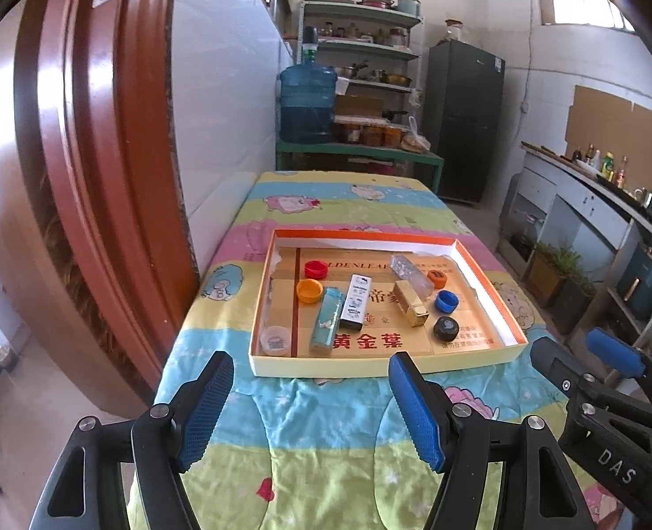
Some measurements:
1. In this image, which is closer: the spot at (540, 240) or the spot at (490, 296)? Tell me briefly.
The spot at (490, 296) is the nearer one.
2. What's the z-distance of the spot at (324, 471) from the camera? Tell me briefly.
That's 0.164 m.
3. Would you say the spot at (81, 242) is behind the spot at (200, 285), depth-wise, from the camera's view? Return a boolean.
False
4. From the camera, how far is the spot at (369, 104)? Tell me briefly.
Estimated at 1.196 m.
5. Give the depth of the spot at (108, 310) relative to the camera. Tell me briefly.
Estimated at 0.286 m.
